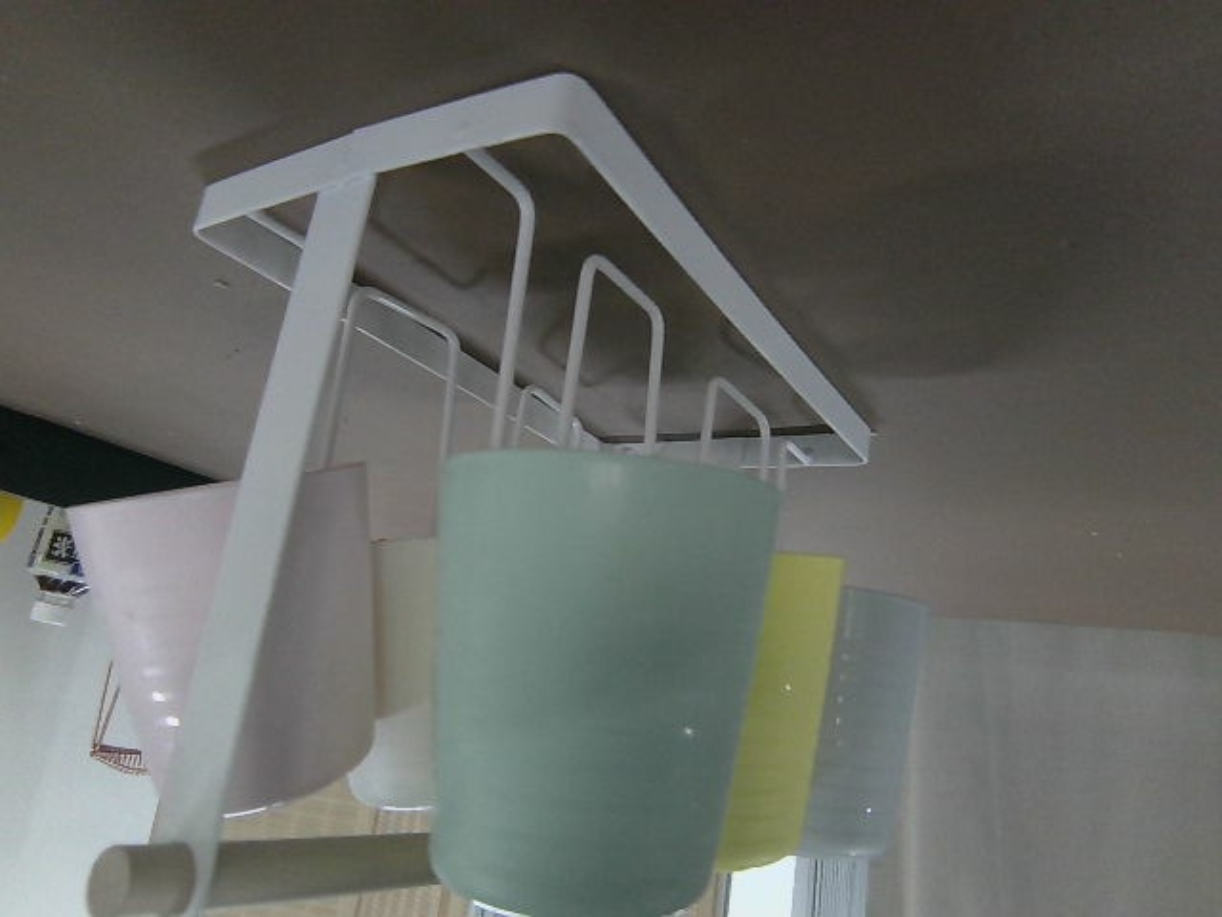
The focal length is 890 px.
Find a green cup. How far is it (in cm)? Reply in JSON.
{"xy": [600, 591], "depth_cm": 15.7}
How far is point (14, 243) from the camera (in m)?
0.306
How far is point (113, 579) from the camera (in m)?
0.214
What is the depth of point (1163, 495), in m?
0.390
